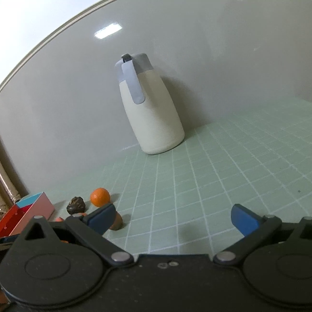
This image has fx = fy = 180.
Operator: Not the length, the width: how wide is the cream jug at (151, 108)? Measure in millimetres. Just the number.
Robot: 119
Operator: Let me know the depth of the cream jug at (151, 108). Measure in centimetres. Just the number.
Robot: 40.4
